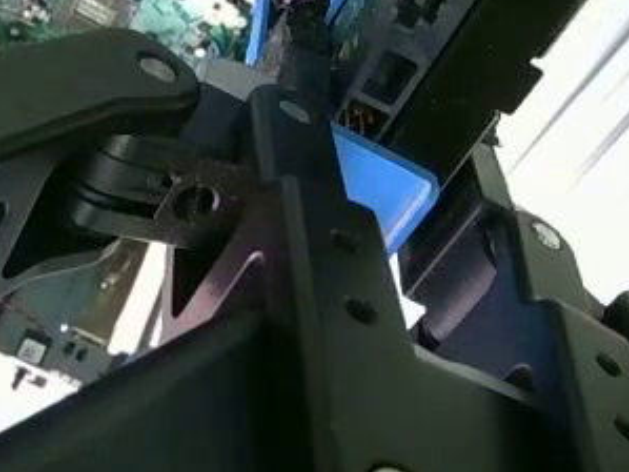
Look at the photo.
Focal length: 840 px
For point (97, 352) and point (106, 234), whose distance to the camera is larger?
point (97, 352)
Estimate how far point (251, 167) lies from point (106, 234) in the physical scene. In inches, please.
about 0.9 inches
Estimate, in the real 3D scene, the distance from point (451, 414) to point (295, 411). In inches, please.
about 0.8 inches
Tell me the distance from the viewpoint to point (459, 435). In inches, please.
about 3.3 inches
In terms of distance from the camera, by what margin does point (251, 167) exceed point (295, 411)? In inches, please.
about 1.2 inches
what depth is point (451, 414) at
In inches, please.
about 3.3 inches
How far off is point (390, 144) from whoever took this picture? In inches, please.
about 5.2 inches
